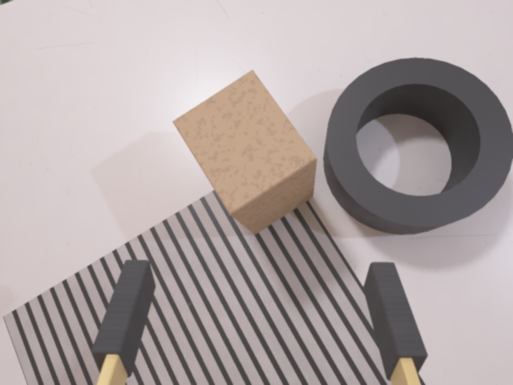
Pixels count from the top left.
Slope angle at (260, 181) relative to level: 0°
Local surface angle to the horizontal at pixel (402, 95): 90°
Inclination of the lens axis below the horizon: 76°
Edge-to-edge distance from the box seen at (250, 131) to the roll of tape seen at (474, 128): 0.6 in
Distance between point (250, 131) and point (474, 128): 5.9 in
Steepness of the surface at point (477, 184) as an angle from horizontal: 0°
